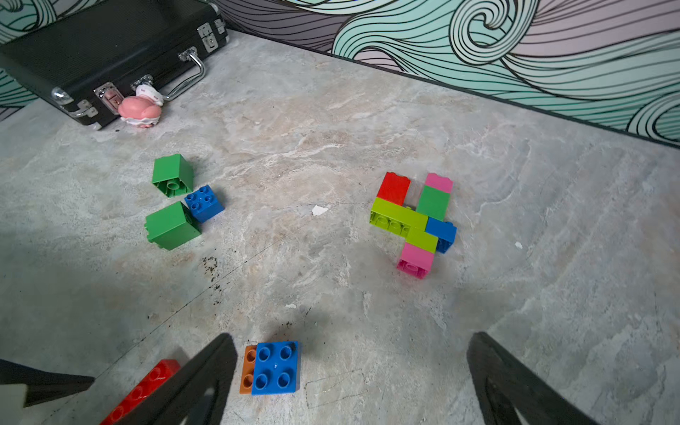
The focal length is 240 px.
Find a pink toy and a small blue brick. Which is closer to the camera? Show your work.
Pink toy: pixel (140, 108), depth ≈ 36.4 cm
Small blue brick: pixel (204, 202), depth ≈ 29.7 cm
Compare the depths: 29.7 < 36.4
Answer: small blue brick
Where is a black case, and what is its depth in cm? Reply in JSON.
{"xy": [91, 47], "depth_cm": 37.4}
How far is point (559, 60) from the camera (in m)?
0.38
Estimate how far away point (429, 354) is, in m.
0.24
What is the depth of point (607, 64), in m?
0.36
